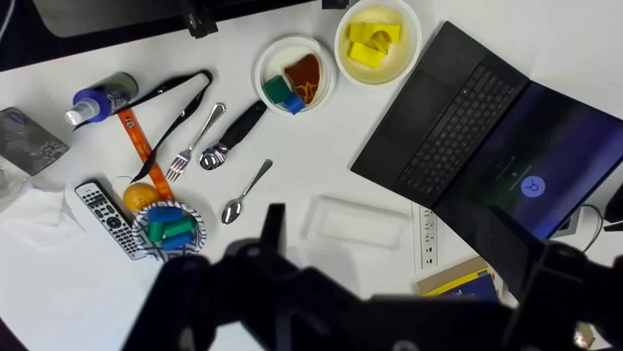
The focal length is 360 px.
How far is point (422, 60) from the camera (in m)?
0.671
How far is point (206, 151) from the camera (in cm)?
70.3
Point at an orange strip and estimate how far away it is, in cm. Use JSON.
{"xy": [126, 116], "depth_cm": 66.1}
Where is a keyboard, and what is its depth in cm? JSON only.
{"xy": [470, 117], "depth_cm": 73.1}
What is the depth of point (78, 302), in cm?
85.1
